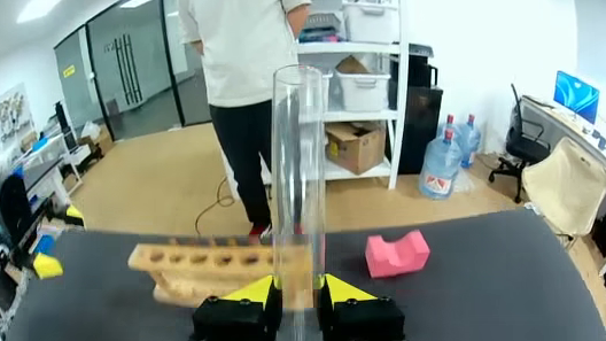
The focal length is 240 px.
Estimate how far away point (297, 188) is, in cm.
9.7
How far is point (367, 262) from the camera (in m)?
0.326
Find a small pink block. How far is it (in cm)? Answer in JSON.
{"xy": [405, 255], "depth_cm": 30.5}
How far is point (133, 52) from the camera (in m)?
2.419
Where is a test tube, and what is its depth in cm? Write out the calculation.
Location: (297, 133)
Edges: (274, 252), (324, 252)
Span in pixels = 324 - 274 = 50 px
Real span: about 2.0 cm
Distance = focal length * real span / span in pixels = 240 * 2.0 / 50 = 9.6 cm
